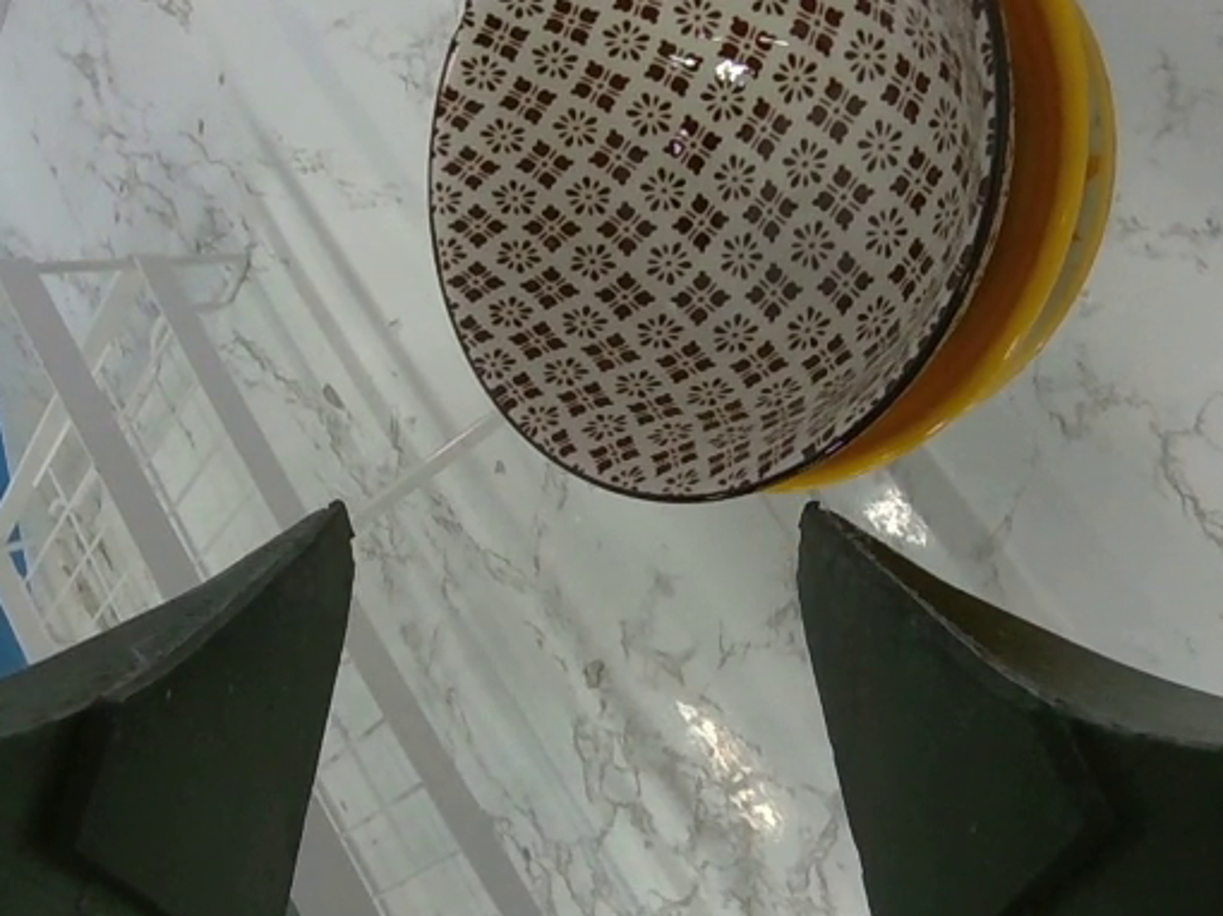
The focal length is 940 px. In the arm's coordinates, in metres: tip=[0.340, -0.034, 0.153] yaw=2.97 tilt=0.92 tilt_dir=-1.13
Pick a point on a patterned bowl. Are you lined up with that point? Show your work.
Patterned bowl: at (720, 152)
Spot straight below the gripper: (639, 505)
Offset right in the picture ≈ -0.015 m (measured parallel to the ground, though from here the point appears right of the landing spot)
Offset up in the picture ≈ 0.065 m
Picture right, in the arm's axes = (cos(yaw), sin(yaw)) = (cos(2.97), sin(2.97)) = (-0.985, 0.171)
Picture up, in the arm's axes = (-sin(yaw), cos(yaw)) = (-0.171, -0.985)
Move = offset right · picture right + offset up · picture up = -0.015 · (-0.985, 0.171) + 0.065 · (-0.171, -0.985) = (0.004, -0.067) m
Target = tip + move = (0.340, -0.034) + (0.004, -0.067) = (0.344, -0.101) m
Distance to move = √(0.004² + (-0.067)²) = 0.067 m
Lined up (within 0.02 m)? 0.067 ≥ 0.02, so no
